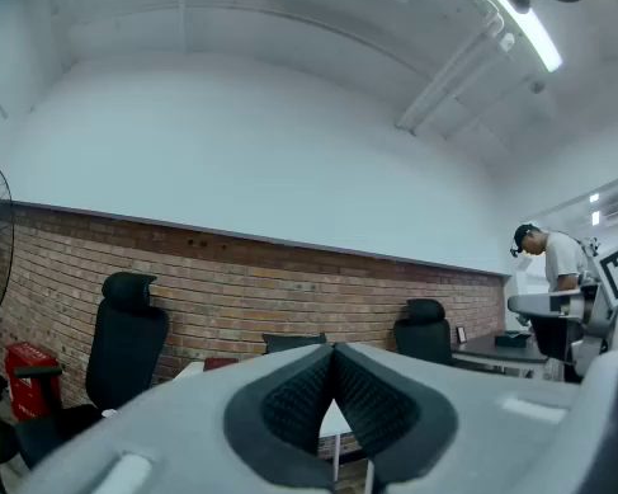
Tell me the distance from the camera to the surface at (378, 268). Measure in cm.
Approx. 126 centimetres.
The bag at (291, 342) closer than the surface at (461, 133)?
Yes.
Verify: the surface at (397, 100) has smaller depth from the camera than the surface at (371, 304).
No.
